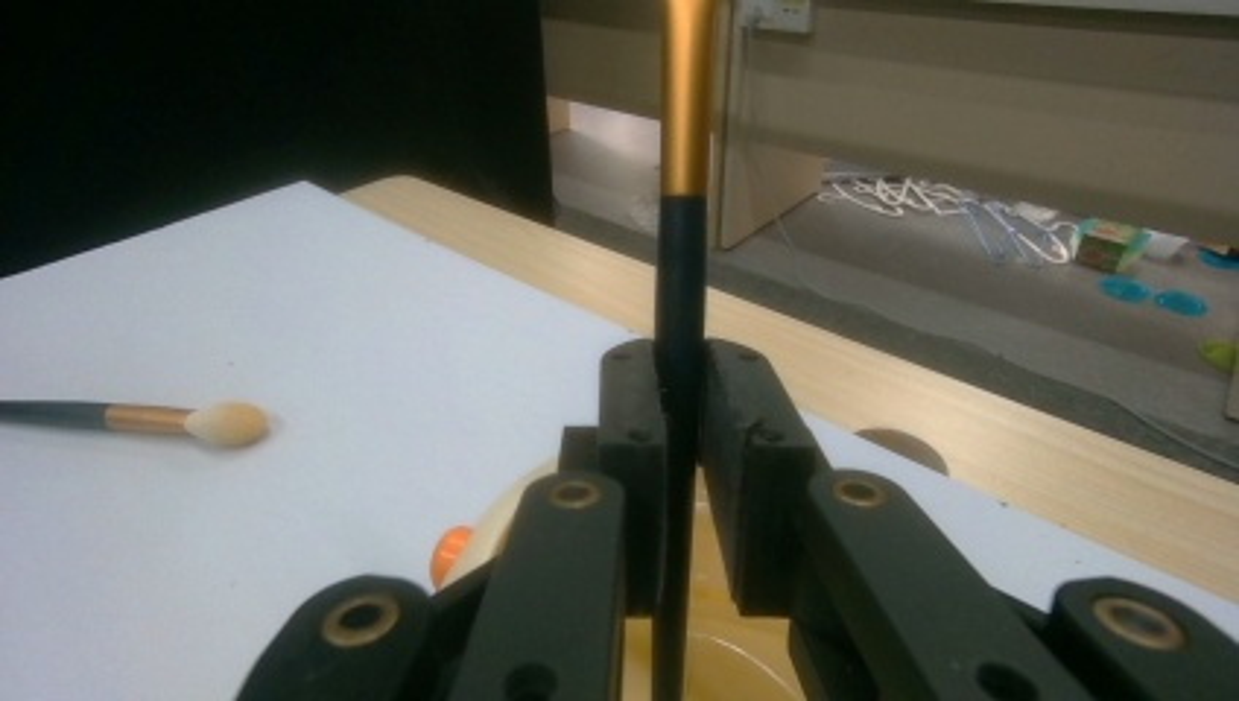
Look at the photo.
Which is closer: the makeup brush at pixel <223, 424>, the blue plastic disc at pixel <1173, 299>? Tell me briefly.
Going with the makeup brush.
